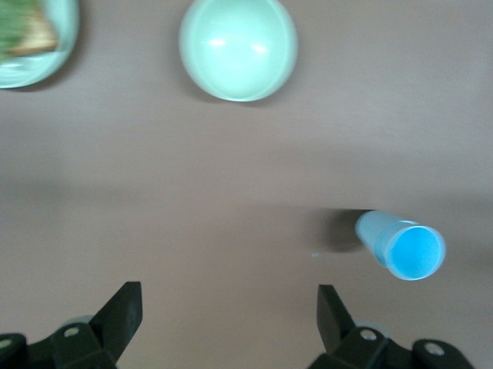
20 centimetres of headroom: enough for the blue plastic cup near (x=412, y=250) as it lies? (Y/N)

Y

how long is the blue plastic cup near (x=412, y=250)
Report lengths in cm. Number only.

12.7

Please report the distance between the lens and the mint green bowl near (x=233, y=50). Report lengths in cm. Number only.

41.0

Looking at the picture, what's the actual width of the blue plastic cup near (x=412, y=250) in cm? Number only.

6.9

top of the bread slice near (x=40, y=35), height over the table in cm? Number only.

1.8

